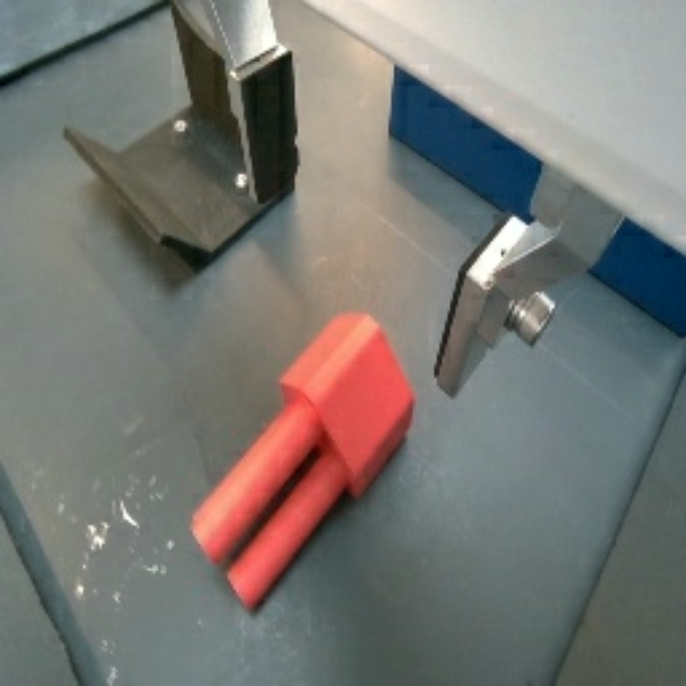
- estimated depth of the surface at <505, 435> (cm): 22.0
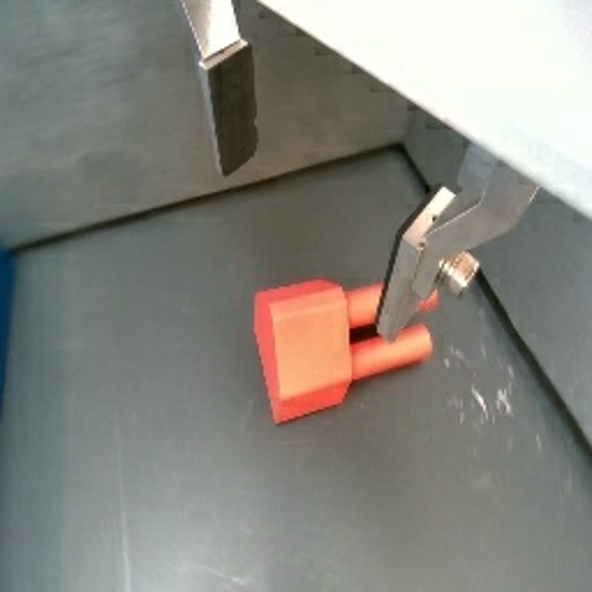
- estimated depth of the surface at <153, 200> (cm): 26.9
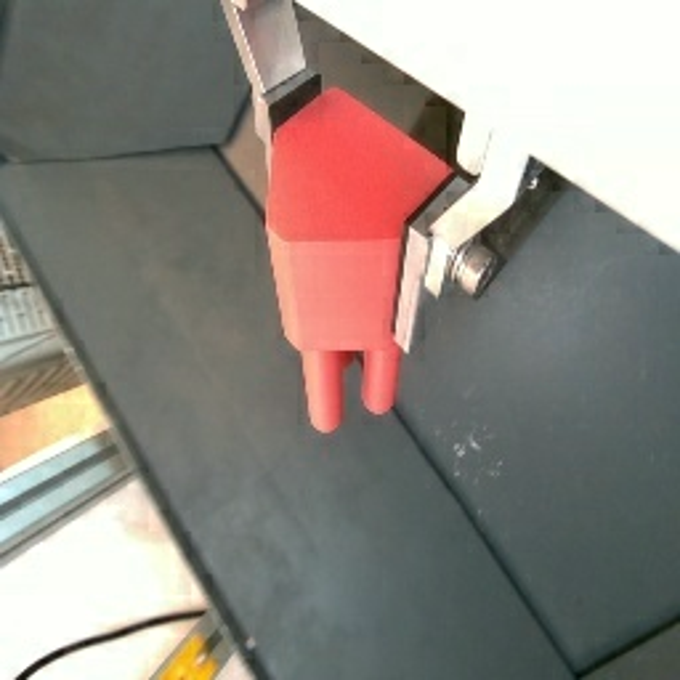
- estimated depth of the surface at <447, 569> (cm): 37.7
